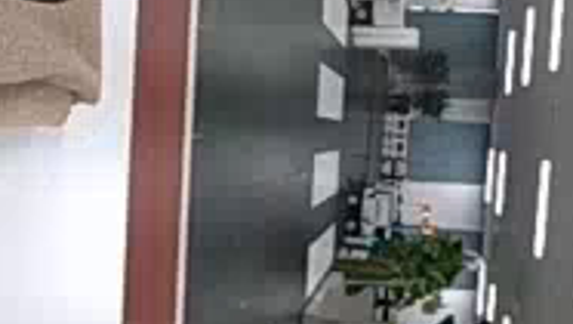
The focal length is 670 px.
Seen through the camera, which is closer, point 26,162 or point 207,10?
point 26,162

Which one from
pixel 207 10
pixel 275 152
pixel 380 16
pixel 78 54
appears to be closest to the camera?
pixel 78 54

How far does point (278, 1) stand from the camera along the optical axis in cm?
493.2

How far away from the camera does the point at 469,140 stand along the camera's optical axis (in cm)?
1169.1

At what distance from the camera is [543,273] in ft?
25.943

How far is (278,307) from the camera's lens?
216.82 inches

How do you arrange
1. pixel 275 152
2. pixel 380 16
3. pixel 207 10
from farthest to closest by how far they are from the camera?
pixel 380 16
pixel 275 152
pixel 207 10

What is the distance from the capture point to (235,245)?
13.866ft

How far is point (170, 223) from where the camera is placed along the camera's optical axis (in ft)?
10.520

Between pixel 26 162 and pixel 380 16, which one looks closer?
pixel 26 162

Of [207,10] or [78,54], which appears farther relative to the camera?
[207,10]

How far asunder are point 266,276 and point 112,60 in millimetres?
4534

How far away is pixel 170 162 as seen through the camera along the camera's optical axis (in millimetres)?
3157

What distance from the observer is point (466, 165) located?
11.710 m

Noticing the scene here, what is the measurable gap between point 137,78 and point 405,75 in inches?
379.55

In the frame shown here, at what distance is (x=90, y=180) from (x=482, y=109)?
11674 mm

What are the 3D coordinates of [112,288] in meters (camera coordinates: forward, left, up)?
(0.645, 0.163, -0.120)

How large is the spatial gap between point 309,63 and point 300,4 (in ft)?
2.255

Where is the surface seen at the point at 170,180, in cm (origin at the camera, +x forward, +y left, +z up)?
(317.3, 53.1, -8.6)

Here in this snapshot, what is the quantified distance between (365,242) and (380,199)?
678 millimetres

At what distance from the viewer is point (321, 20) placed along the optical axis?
6.668 meters

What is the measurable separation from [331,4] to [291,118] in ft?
7.036

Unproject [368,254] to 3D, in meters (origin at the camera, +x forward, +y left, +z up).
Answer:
(9.257, -1.151, -1.286)
